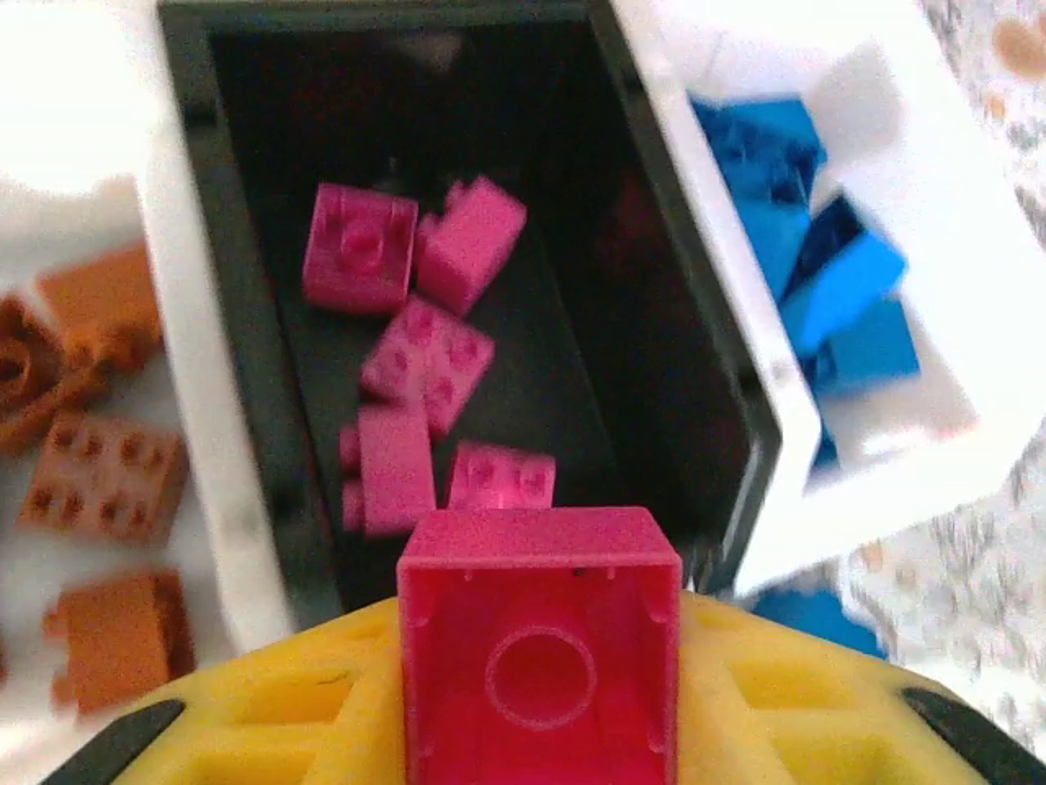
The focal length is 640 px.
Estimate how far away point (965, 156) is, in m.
0.210
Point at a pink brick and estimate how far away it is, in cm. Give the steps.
Position in the image: (362, 237)
Opposite edges: (349, 311), (370, 191)
Size in pixels = √((370 - 349)² + (311 - 191)²) = 122 px
Actual size ≈ 3.9 cm
Distance from the camera = focal length × actual size / size in pixels = 640 × 3.9 / 122 = 20.5 cm
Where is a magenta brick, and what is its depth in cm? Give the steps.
Position in the image: (430, 358)
Opposite edges: (383, 336), (471, 392)
Size in pixels = √((471 - 383)² + (392 - 336)²) = 104 px
Actual size ≈ 3.2 cm
Distance from the camera = focal length × actual size / size in pixels = 640 × 3.2 / 104 = 19.7 cm
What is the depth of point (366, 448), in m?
0.175
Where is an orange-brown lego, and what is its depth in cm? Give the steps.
Position in the image: (110, 475)
Opposite edges: (95, 537), (116, 419)
Size in pixels = √((116 - 95)² + (537 - 419)²) = 120 px
Actual size ≈ 3.1 cm
Distance from the camera = focal length × actual size / size in pixels = 640 × 3.1 / 120 = 16.5 cm
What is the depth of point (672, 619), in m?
0.070
